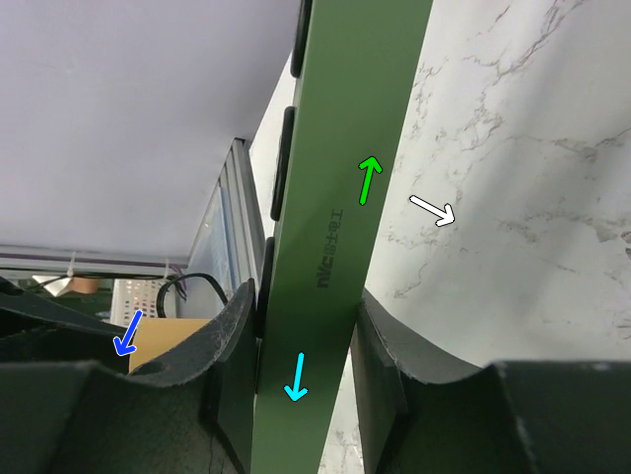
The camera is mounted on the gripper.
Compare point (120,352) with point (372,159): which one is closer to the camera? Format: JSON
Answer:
{"result": "point (372,159)"}
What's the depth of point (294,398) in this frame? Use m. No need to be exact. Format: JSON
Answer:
{"result_m": 0.13}
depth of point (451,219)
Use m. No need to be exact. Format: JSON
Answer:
{"result_m": 0.18}
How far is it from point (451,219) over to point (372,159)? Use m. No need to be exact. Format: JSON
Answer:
{"result_m": 0.09}
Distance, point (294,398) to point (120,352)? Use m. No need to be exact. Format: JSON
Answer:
{"result_m": 0.08}
